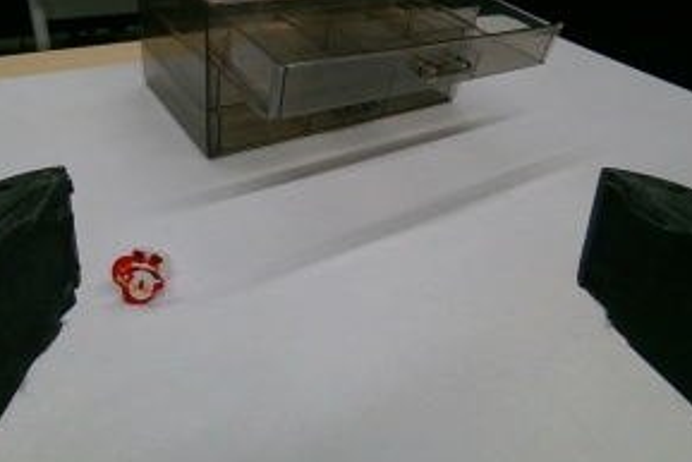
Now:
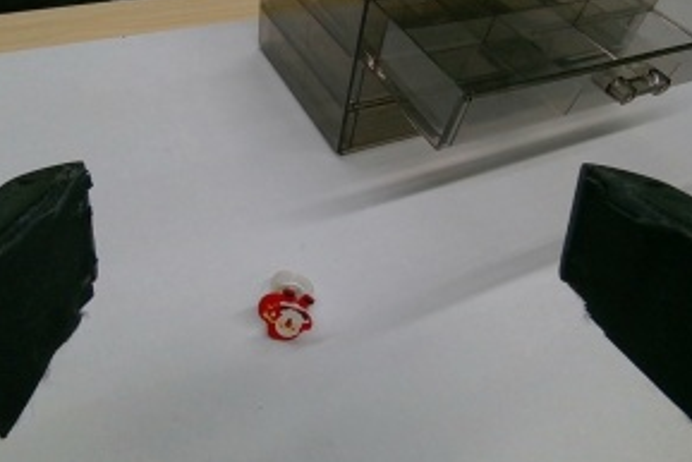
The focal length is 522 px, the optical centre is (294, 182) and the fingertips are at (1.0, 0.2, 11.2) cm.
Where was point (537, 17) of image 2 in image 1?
[369, 29]
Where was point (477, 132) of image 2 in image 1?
[305, 105]
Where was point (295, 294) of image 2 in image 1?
[144, 254]
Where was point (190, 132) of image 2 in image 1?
[70, 149]
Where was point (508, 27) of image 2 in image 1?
[347, 37]
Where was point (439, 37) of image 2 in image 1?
[281, 42]
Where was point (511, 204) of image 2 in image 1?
[366, 189]
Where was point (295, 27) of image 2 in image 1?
[168, 54]
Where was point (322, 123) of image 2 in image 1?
[195, 135]
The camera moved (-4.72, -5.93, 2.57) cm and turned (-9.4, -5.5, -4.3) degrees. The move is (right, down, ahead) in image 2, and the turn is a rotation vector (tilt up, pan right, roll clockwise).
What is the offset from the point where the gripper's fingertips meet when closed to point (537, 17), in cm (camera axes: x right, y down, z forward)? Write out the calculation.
Match in image 1: (369, 29)
Lens distortion: small
With the camera's turn undone = (369, 29) rotated by (9.4, 5.5, 4.3) degrees = (444, -65)
Disparity in x = 444 - 537 = -93 px
Pixels from centre = 444 - 294 = 150 px
Depth = (focal length * move right - pixels from centre * move ahead) / disparity = (522 * (-4.72) - 150 * 2.57) / (-93) = (-2463.84 - 385.5) / (-93) = -2849.34 / (-93) = 30.6 cm
Right of the camera ~ 14.4 cm
Down from the camera ~ -9.7 cm
From the fingertips = (right, down, depth) - fingertips = (14.4, -9.7, 30.6) - (1.0, 0.2, 11.2) = (13.4, -9.9, 19.4) cm
Between the fingers? no
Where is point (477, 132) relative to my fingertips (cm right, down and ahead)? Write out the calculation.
Match in image 1: (305, 105)
Lens distortion: small
With the camera's turn undone = (305, 105) rotated by (9.4, 5.5, 4.3) degrees = (366, 17)
Disparity in y = 17 - 132 = -115 px
Pixels from centre = 17 - 182 = -165 px
Depth = (focal length * move down - pixels from centre * move ahead) / disparity = (522 * (-5.93) - (-165) * 2.57) / (-115) = (-3095.46 - (-424.05)) / (-115) = -2671.41 / (-115) = 23.2 cm
Right of the camera = (x - centre x) * depth / focal length = (477 - 294) * 23.2 / 522 = 8.1 cm
Down from the camera = (y - centre y) * depth / focal length = (132 - 182) * 23.2 / 522 = -2.2 cm
From the fingertips = (right, down, depth) - fingertips = (8.1, -2.2, 23.2) - (1.0, 0.2, 11.2) = (7.1, -2.4, 12.0) cm
Between the fingers? no
